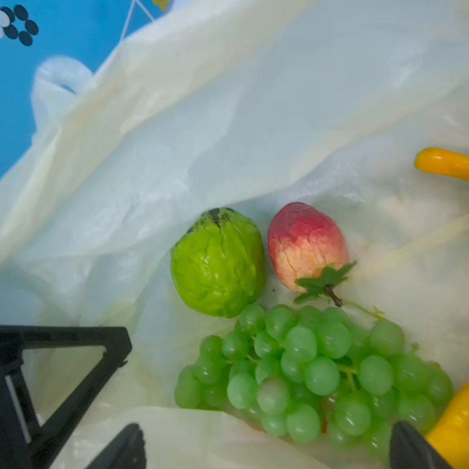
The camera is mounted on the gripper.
Of the bumpy green fruit at 216,262 and the red-pink fruit at 306,246, the narrower object in reality is the red-pink fruit.
The bumpy green fruit at 216,262 is placed, relative to the red-pink fruit at 306,246, to the left in this shot.
